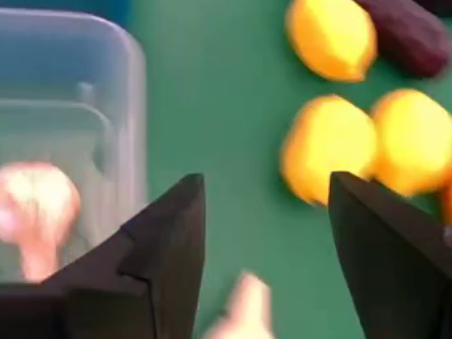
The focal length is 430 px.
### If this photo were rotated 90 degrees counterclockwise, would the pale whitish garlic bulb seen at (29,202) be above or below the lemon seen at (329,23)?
below

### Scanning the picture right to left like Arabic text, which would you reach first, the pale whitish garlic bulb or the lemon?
the lemon

